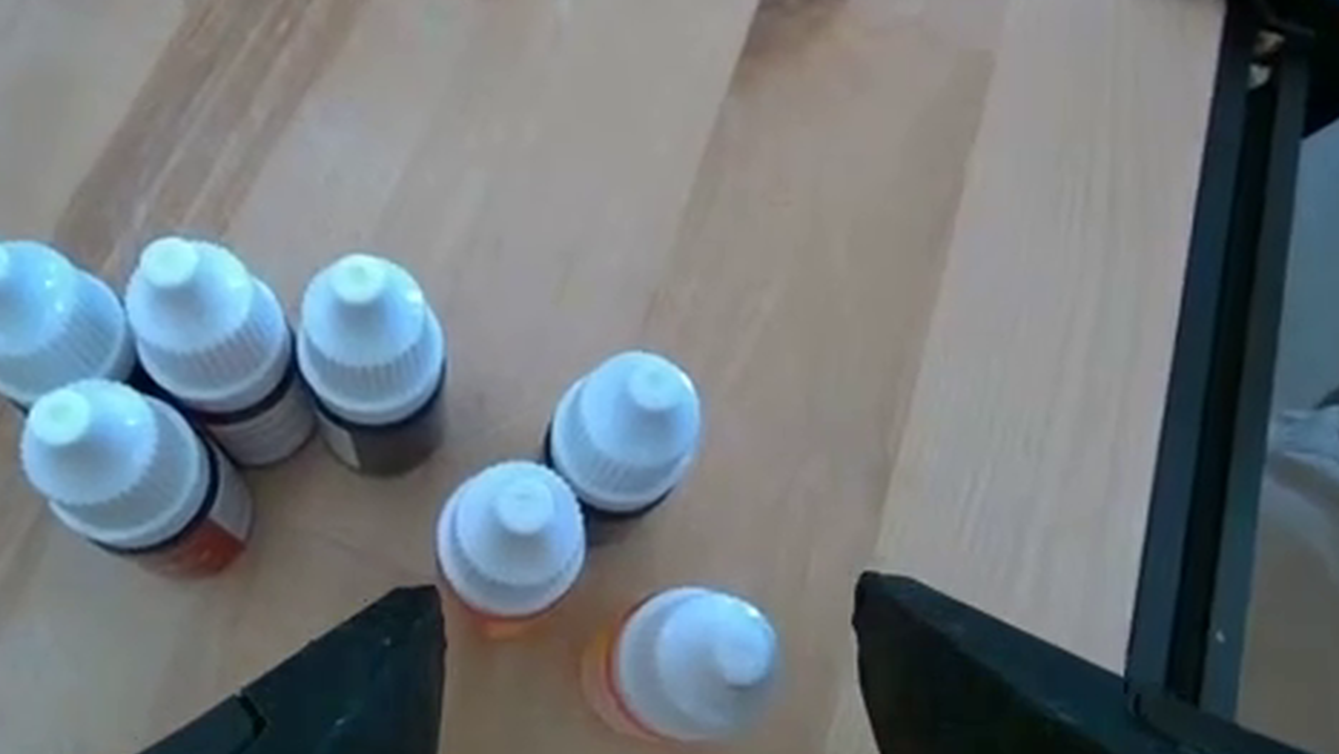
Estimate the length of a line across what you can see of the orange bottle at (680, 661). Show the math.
True size ≈ 1.6 cm
Edges: (680, 592), (680, 741)
Apparent size = 741 − 592 = 149 px
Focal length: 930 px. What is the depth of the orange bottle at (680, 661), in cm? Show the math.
Distance from the camera = focal length × true size ÷ apparent size = 930 × 1.6 ÷ 149 = 10.0 cm
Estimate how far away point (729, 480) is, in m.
0.149
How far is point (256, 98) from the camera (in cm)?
15.9
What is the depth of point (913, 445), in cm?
15.4
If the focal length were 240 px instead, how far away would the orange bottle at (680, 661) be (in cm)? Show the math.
Distance from the camera = focal length × true size ÷ apparent size = 240 × 1.6 ÷ 149 = 2.6 cm
